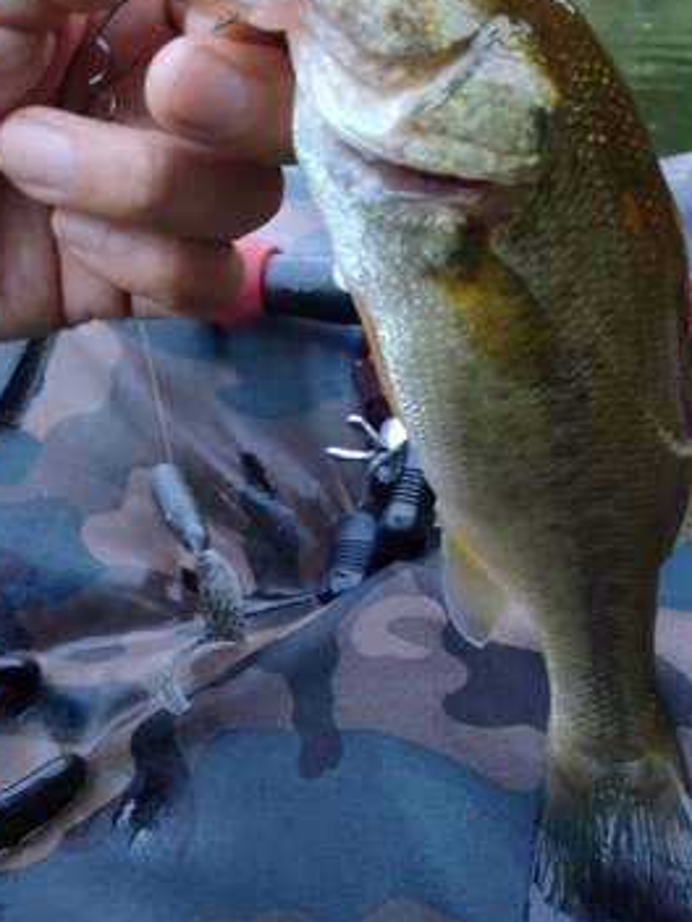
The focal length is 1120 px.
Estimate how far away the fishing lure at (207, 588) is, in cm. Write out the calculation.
Edge pixels: (169, 463), (182, 713)
True span: about 6.9 cm
Span in pixels = sqrt((182 - 169)^2 + (713 - 463)^2) = 250 px
Distance = focal length * true span / span in pixels = 1120 * 6.9 / 250 = 30.9 cm
